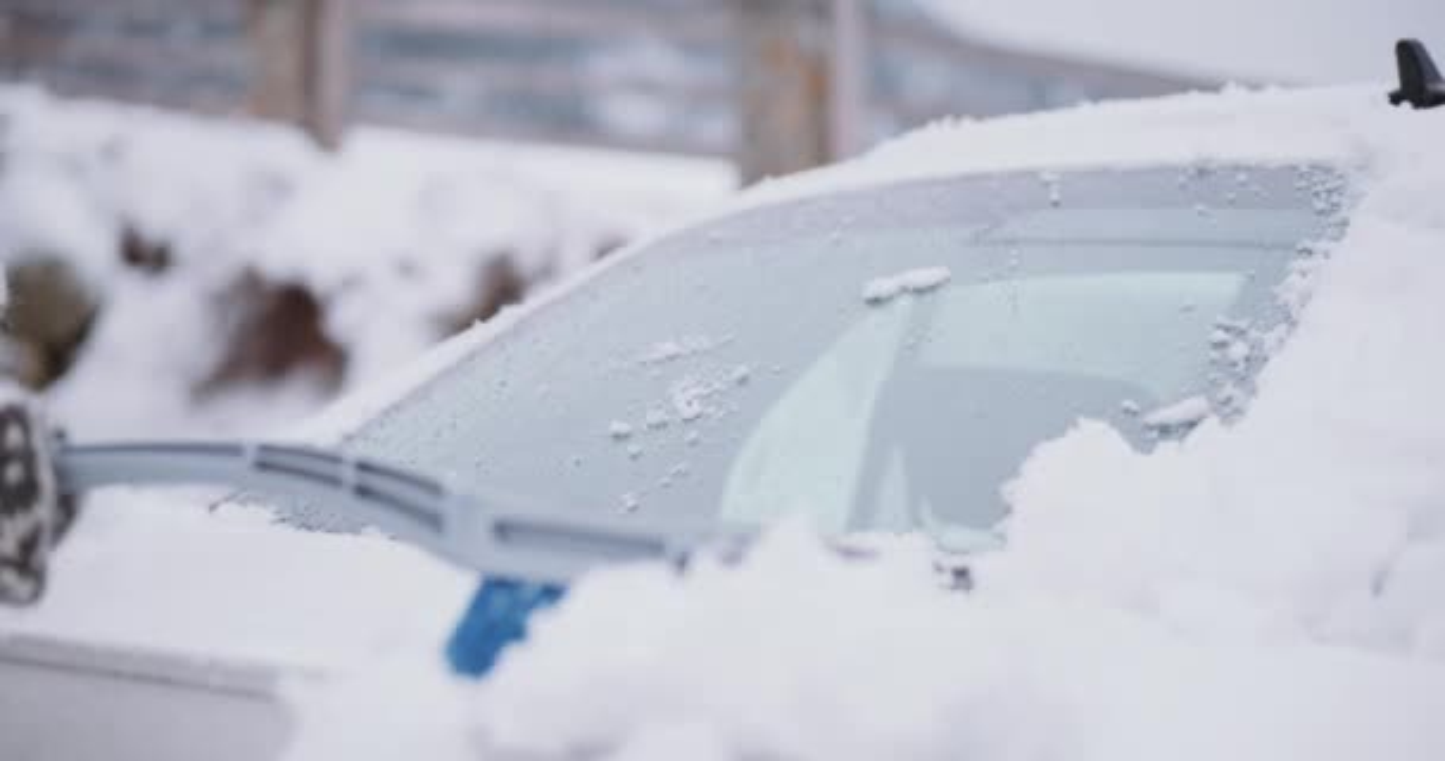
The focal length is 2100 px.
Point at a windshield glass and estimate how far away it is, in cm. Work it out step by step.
Position in the image: (875, 346)
Edges: (348, 445), (1324, 231)
Size in pixels = sqrt((1324 - 348)**2 + (445 - 231)**2) = 999 px
True size ~ 115.0 cm
Distance = focal length * true size / size in pixels = 2100 * 115.0 / 999 = 241.7 cm
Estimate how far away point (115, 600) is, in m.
1.996
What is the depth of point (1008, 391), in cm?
230.7
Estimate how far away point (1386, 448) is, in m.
1.974
